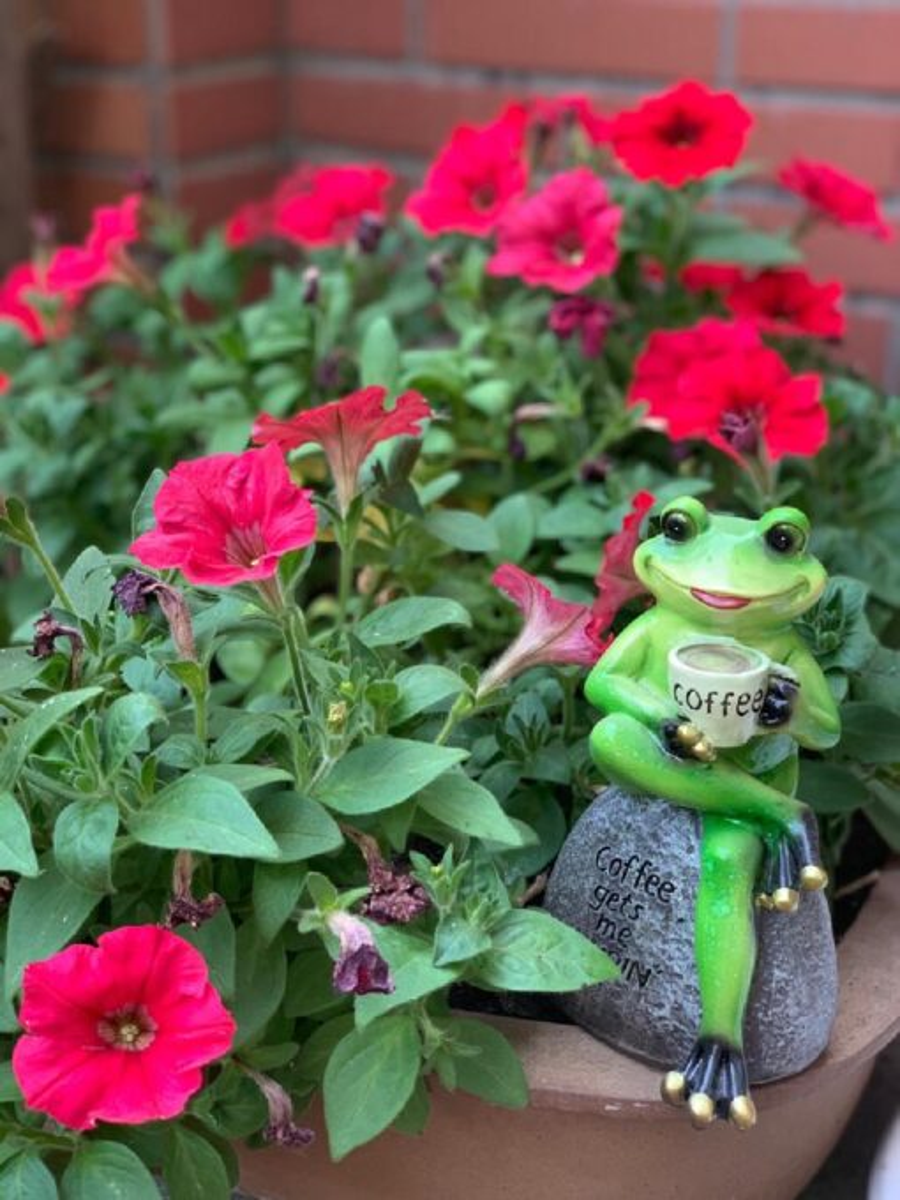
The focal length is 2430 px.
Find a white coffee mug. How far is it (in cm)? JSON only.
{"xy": [720, 687], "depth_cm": 63.6}
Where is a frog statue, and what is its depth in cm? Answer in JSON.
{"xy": [713, 777], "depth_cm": 65.5}
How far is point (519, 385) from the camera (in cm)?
95.8
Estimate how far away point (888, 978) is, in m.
0.73
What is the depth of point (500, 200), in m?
0.98
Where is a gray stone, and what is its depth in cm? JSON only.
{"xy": [669, 943], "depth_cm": 67.5}
